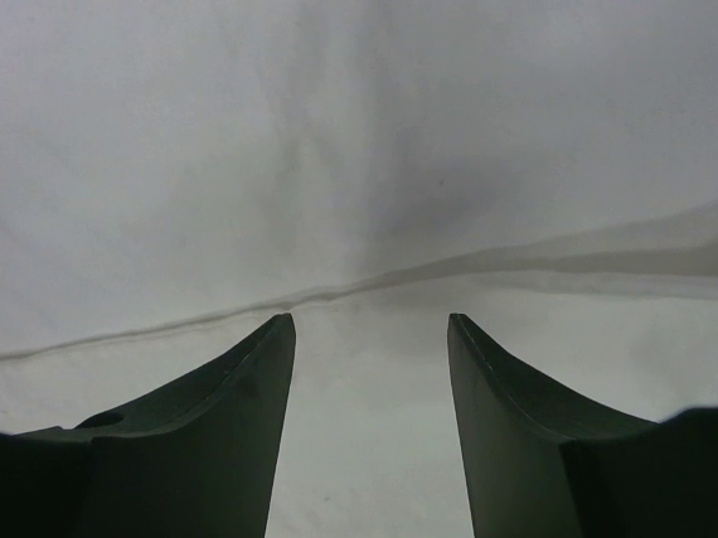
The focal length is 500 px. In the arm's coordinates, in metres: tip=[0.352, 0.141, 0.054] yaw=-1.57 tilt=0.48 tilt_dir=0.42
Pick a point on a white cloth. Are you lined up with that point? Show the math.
White cloth: at (373, 145)
Where the gripper would land: (393, 271)
Offset right in the image ≈ -0.005 m
Offset up in the image ≈ 0.047 m
Image right, in the arm's axes = (cos(yaw), sin(yaw)) = (cos(-1.57), sin(-1.57)) = (0.001, -1.000)
Image up, in the arm's axes = (-sin(yaw), cos(yaw)) = (1.000, 0.001)
Move = offset right * image right + offset up * image up = -0.005 * (0.001, -1.000) + 0.047 * (1.000, 0.001) = (0.047, 0.005) m
Target = tip + move = (0.352, 0.141) + (0.047, 0.005) = (0.399, 0.146) m
Distance to move = sqrt(0.047^2 + 0.005^2) = 0.047 m
Lined up (within 0.02 m)? 0.047 >= 0.02, so no
